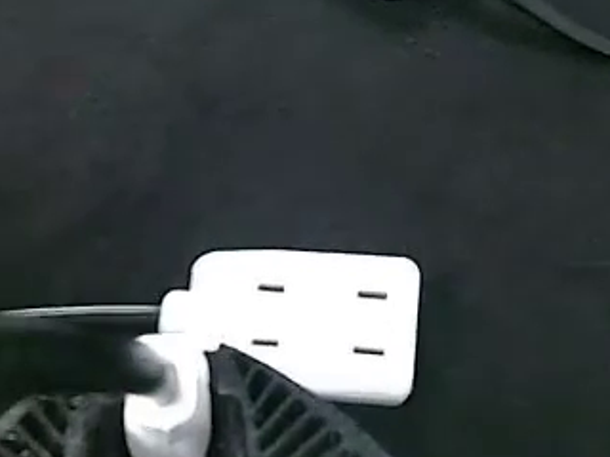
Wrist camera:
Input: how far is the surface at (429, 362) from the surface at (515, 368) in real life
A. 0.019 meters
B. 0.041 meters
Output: A
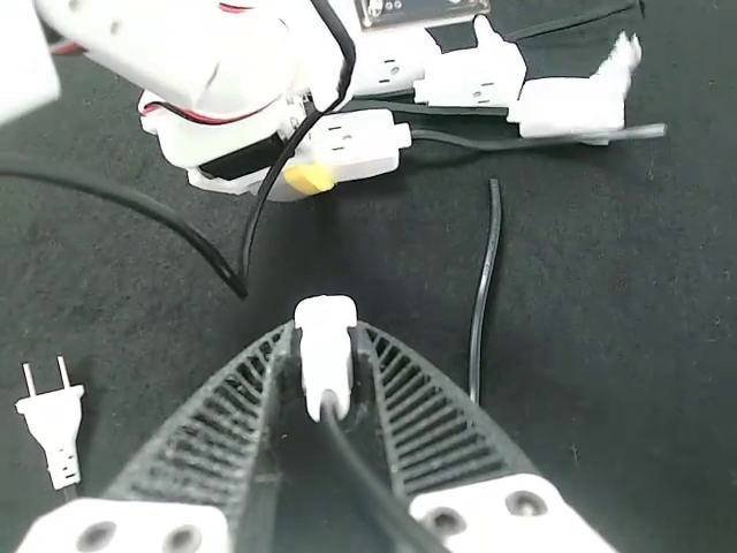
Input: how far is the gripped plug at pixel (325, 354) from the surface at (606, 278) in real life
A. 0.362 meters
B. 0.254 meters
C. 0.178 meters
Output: C
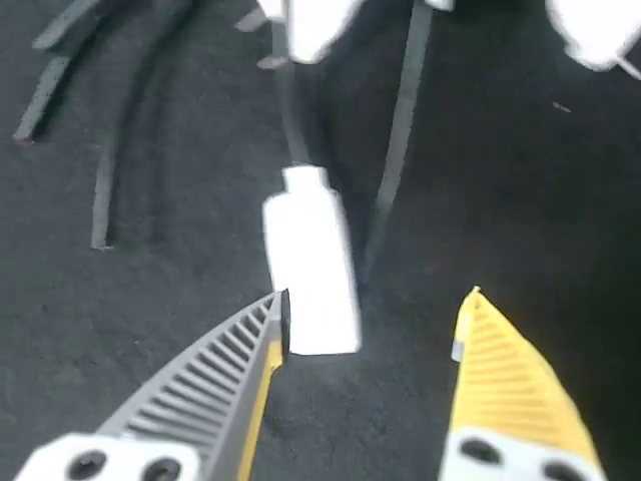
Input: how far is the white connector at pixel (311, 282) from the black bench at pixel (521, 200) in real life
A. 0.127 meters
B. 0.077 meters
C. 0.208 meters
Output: B
